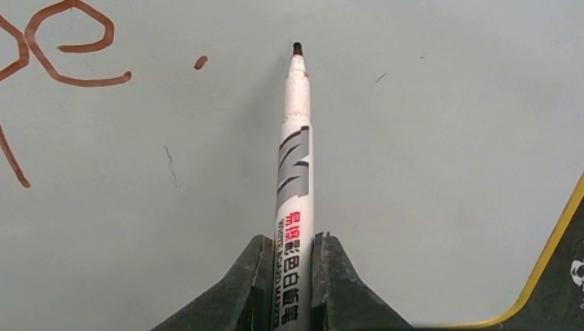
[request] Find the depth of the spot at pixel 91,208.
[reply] about 9.3 in
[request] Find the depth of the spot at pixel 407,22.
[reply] about 7.8 in
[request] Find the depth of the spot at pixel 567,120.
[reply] about 9.3 in
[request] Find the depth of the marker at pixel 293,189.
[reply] about 6.0 in
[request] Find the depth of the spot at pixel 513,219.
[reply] about 10.7 in
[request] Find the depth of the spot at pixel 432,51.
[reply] about 8.1 in
